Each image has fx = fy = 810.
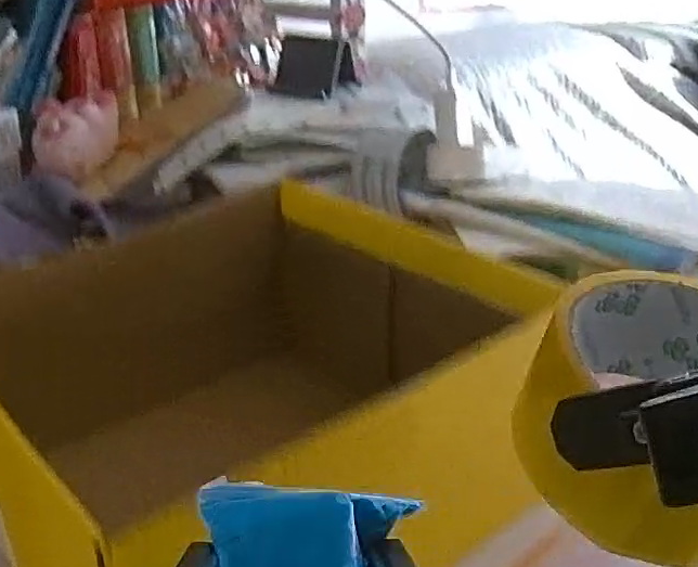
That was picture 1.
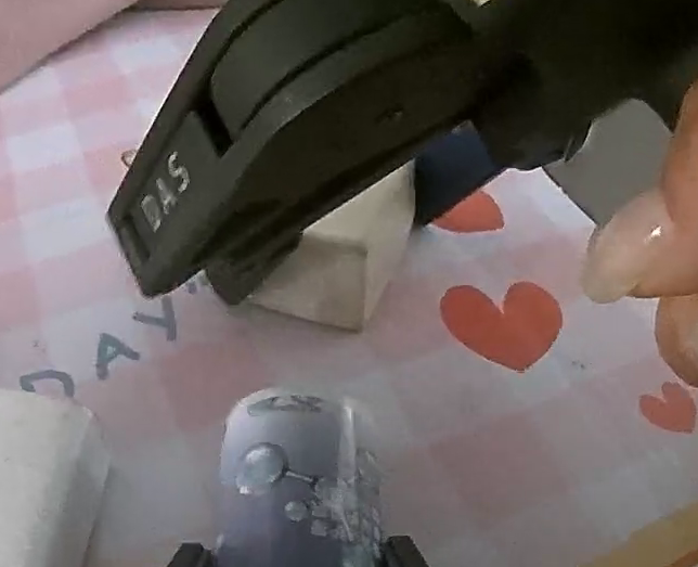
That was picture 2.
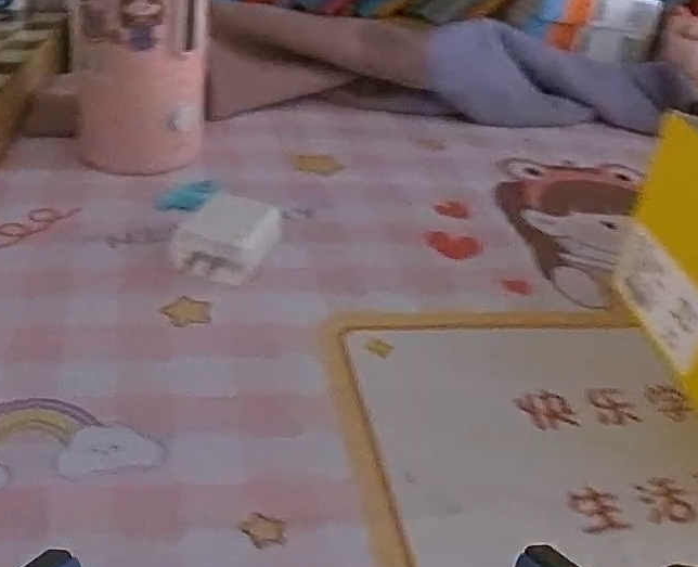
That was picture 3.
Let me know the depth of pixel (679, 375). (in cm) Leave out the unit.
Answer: 42.0
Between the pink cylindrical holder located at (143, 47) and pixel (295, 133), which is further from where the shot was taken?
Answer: pixel (295, 133)
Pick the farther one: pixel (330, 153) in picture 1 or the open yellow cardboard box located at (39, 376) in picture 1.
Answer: pixel (330, 153) in picture 1
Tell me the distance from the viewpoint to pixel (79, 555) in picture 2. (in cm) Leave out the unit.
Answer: 15.9
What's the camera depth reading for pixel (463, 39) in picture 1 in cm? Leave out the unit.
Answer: 134.3
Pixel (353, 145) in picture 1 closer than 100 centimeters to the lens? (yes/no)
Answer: Yes.
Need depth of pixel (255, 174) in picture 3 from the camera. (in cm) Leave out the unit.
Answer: 55.1
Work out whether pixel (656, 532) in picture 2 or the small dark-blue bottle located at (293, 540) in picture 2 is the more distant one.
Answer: pixel (656, 532) in picture 2
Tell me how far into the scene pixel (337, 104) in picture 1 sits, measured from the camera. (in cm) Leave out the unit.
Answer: 79.0
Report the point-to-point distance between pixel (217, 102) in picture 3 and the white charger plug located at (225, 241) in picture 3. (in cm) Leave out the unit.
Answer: 23.0
